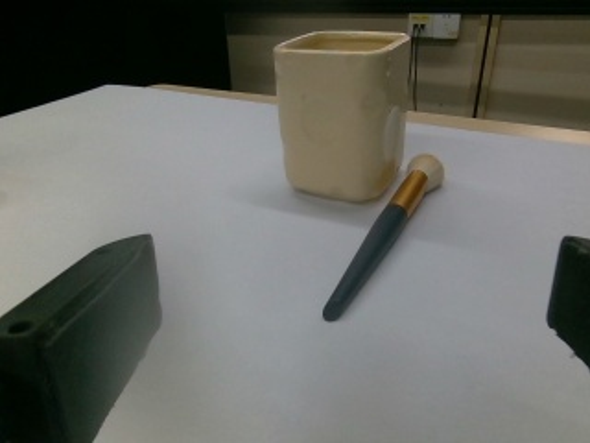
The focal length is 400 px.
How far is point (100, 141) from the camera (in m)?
0.447
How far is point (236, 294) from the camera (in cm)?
22.7
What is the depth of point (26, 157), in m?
0.420
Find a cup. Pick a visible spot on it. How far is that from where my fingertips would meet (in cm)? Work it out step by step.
Where the fingertips would meet: at (347, 251), depth ≈ 11.2 cm
Cup: at (342, 93), depth ≈ 25.5 cm
Forward = object depth - fingertip depth = 25.5 - 11.2 = 14.3 cm
Right of the fingertips ≈ 0.8 cm
Down from the fingertips ≈ -9.0 cm
Distance = √(forward² + right² + down²) = √(14.3² + 0.8² + (-9.0)²) = 16.9 cm
